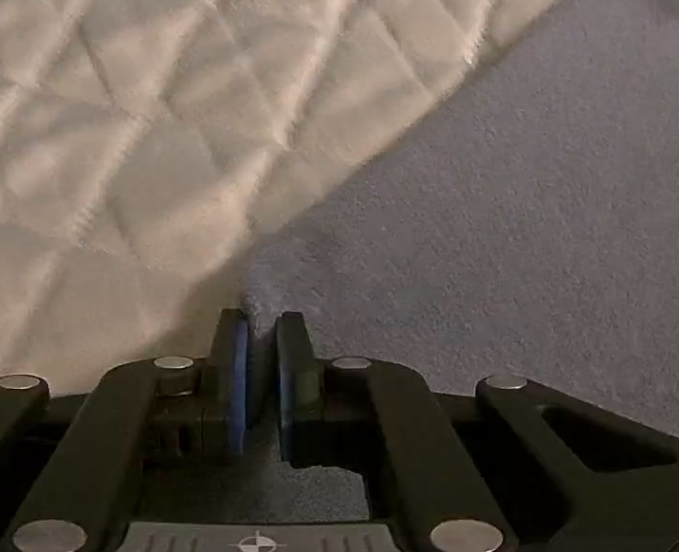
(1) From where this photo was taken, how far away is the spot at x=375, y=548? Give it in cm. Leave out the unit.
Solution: 6.5
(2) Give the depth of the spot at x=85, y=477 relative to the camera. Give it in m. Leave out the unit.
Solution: 0.073
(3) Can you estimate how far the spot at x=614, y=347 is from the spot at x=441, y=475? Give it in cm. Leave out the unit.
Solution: 9.1
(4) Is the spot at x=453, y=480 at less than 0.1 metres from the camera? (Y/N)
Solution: Y
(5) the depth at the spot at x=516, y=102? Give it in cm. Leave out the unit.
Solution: 18.0
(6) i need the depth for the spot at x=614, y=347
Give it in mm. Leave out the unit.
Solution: 153
